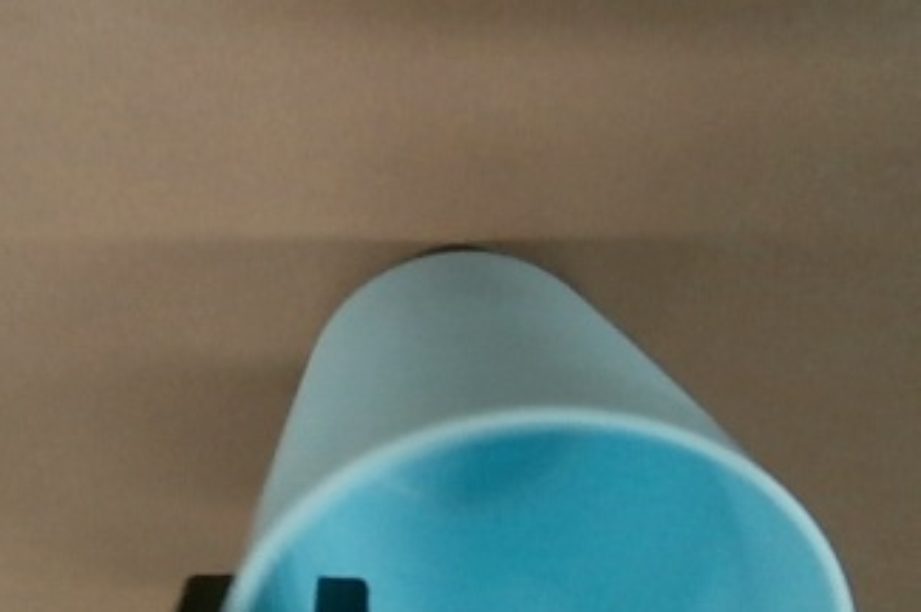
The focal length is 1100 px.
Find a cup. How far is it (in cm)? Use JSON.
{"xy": [568, 542], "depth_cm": 18.9}
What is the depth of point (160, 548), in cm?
22.0
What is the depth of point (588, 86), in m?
0.186
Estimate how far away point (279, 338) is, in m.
0.204
